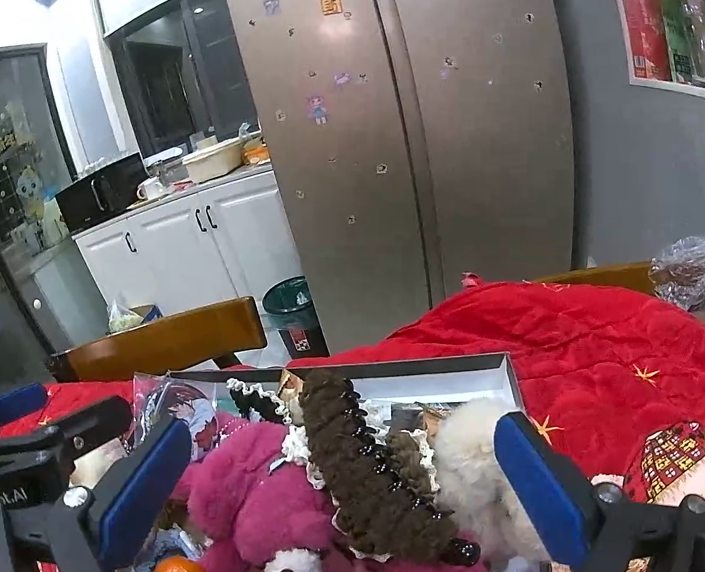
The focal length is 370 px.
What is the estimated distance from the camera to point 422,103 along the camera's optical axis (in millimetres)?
886

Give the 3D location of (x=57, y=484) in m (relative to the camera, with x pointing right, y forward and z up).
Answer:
(-0.094, 0.074, -0.062)

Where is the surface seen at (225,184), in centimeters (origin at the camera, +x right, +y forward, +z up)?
(-53.7, 145.4, 44.0)

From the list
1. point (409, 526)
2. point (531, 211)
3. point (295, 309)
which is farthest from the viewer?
point (295, 309)

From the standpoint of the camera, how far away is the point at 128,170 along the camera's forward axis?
1.586 metres

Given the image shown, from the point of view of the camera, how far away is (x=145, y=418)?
0.652ft

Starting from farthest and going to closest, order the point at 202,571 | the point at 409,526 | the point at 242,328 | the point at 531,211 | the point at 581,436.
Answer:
the point at 531,211 → the point at 242,328 → the point at 581,436 → the point at 202,571 → the point at 409,526

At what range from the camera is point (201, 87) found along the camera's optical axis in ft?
5.423

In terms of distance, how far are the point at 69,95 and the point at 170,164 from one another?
38.07 inches

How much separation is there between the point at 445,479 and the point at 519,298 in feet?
0.689

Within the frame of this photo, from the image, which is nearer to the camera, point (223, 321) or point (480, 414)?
point (480, 414)

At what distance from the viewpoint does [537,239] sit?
1050 mm

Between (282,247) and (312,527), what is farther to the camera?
(282,247)

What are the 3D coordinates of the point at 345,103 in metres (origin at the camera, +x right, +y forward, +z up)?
(-0.016, 0.903, 0.497)

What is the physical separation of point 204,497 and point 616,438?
0.919 feet

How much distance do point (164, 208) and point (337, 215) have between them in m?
0.935

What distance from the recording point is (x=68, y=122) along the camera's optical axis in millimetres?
1555

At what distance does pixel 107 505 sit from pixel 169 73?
224.2cm

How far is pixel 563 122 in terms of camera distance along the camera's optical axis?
0.858m

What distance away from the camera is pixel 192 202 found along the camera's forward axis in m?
1.493

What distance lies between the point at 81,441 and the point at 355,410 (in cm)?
13.4

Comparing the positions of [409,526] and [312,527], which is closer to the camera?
[409,526]

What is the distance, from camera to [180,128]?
1.791 meters
